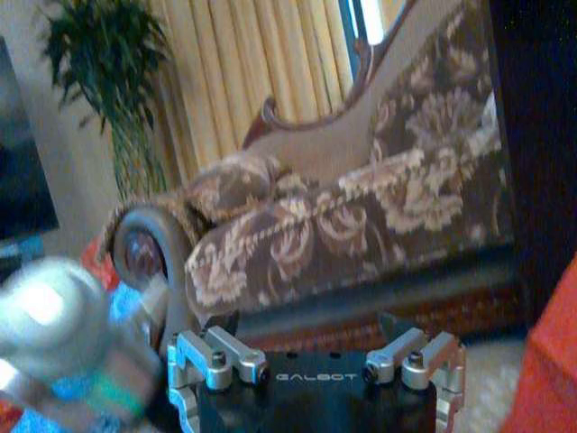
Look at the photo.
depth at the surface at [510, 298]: 0.78 m
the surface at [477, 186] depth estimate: 0.70 m
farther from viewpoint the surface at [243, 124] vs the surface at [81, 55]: The surface at [243, 124]
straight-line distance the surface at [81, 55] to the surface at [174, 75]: 0.88 m
